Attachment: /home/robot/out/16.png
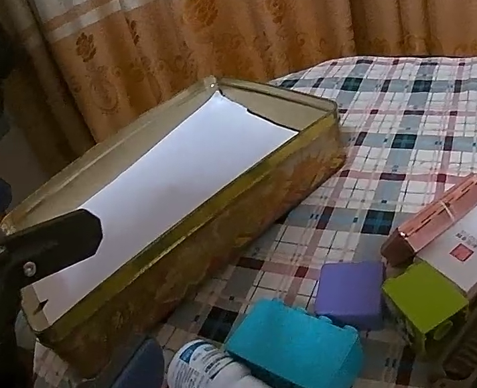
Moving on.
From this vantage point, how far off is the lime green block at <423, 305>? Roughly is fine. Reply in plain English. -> Roughly 187 millimeters.
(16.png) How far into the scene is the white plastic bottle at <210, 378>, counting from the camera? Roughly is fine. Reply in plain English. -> Estimated at 194 millimeters.
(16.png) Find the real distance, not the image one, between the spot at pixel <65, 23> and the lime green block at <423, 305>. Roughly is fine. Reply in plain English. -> 1094 millimeters or so.
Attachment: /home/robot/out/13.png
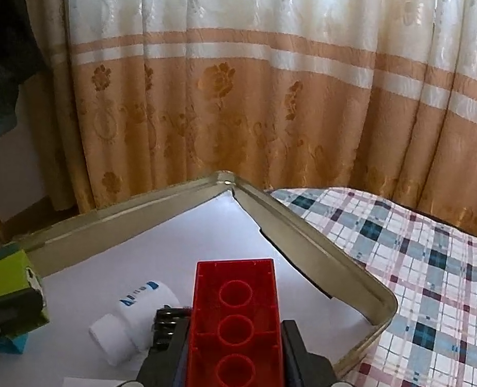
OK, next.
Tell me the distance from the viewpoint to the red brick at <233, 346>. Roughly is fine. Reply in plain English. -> Approximately 93 millimeters.
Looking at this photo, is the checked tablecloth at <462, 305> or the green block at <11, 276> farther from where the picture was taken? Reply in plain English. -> The checked tablecloth sits farther back.
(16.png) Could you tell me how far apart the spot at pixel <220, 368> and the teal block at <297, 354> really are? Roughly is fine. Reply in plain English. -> I get 41 millimeters.
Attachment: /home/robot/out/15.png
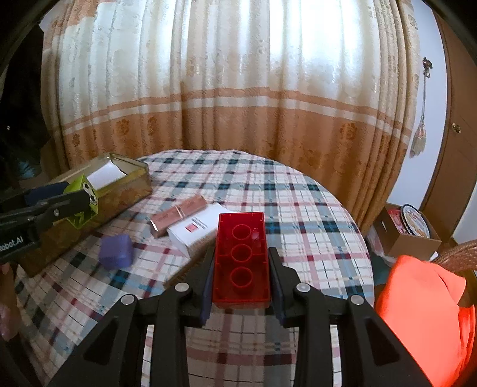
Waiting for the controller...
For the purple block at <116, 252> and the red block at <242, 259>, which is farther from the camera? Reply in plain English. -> The purple block is the farther one.
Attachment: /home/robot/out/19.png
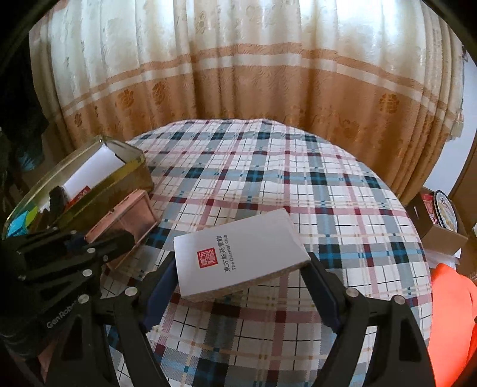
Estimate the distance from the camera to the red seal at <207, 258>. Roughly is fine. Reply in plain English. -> 101 millimeters or so.
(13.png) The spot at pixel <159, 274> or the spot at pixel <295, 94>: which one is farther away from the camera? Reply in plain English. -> The spot at pixel <295, 94> sits farther back.
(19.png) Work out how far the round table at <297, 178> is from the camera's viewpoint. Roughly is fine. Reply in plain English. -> The depth is 219 millimeters.
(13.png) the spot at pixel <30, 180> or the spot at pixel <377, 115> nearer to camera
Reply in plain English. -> The spot at pixel <377, 115> is nearer the lens.
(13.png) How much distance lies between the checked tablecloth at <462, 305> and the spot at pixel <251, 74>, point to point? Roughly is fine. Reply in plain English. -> Just about 586 millimeters.
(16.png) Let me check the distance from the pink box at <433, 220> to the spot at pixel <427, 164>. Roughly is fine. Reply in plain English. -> I'd say 112 millimeters.
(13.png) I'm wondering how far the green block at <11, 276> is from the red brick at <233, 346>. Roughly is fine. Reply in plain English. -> ~134 millimeters
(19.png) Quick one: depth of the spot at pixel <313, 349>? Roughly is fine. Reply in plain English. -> It's roughly 90 millimeters from the lens.
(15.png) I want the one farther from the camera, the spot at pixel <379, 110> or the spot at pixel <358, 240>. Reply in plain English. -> The farther one is the spot at pixel <379, 110>.
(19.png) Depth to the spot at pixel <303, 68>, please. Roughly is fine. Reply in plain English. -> 357 millimeters or so.
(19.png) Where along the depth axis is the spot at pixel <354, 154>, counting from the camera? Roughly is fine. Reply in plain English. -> It's roughly 548 millimeters from the lens.
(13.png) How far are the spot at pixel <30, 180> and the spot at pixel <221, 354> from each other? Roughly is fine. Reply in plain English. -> Roughly 1421 millimeters in a straight line.
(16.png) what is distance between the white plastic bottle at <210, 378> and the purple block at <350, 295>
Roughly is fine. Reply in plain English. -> I get 92 millimeters.
